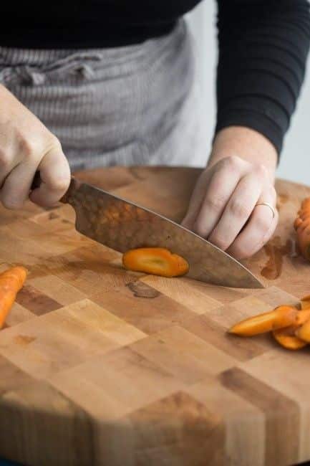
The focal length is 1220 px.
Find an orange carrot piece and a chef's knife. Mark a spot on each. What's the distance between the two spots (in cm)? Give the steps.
Orange carrot piece: at (265, 322), depth ≈ 101.1 cm
Chef's knife: at (150, 233), depth ≈ 112.5 cm
Offset across the image ≈ 12.1 cm
Depth offset = 112.5 - 101.1 = 11.4 cm
Straight-line distance = √(offset across the image² + depth offset²) = √(12.1² + 11.4²) = 16.6 cm
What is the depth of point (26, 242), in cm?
116.9
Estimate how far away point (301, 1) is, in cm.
139.3
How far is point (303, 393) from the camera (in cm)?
95.2
